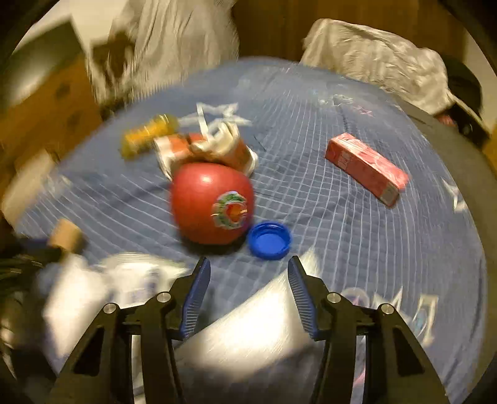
### The red container near (213, 204) or the blue bottle cap near (269, 240): which is more compact in the real world?
The blue bottle cap.

### relative to the red carton box near (367, 168), is the blue bottle cap near (269, 240) left or right in the picture?
Left.

### Which side of the red carton box near (367, 168) is the red container near (213, 204) on in the image, left or right?
Left.

### Taking the red container near (213, 204) as the reference, is the red carton box near (367, 168) closer or farther from the camera's point of view?
Farther.

### On screen, is the blue bottle cap near (269, 240) positioned down or up compared with the red carton box near (367, 168)?
Down.

